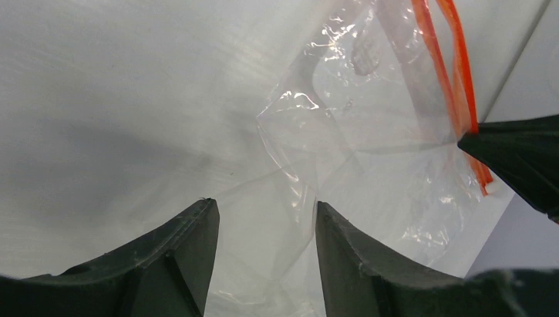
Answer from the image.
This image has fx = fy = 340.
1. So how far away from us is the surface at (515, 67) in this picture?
389 millimetres.
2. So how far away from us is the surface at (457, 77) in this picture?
319 millimetres.
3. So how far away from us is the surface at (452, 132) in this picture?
368 millimetres.
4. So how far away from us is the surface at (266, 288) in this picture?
271 millimetres.
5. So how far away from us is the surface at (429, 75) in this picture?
296 millimetres.
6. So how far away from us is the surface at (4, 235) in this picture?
133 millimetres.
